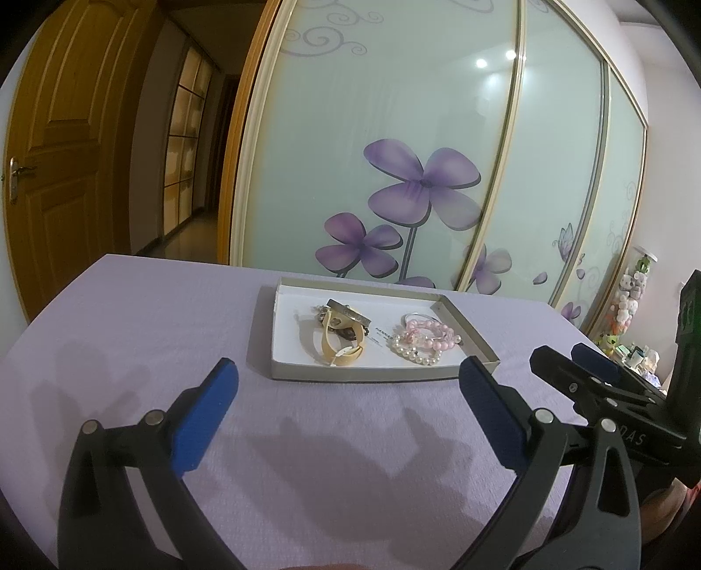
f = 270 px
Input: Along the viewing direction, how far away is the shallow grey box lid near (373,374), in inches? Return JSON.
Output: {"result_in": 10.7}
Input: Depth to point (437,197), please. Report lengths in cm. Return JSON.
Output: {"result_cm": 81.6}
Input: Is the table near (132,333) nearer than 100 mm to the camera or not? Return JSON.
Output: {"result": false}
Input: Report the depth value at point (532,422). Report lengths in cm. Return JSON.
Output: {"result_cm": 6.2}
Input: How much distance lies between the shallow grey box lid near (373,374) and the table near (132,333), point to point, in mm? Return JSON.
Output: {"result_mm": 292}
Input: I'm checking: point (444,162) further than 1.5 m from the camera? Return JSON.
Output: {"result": false}
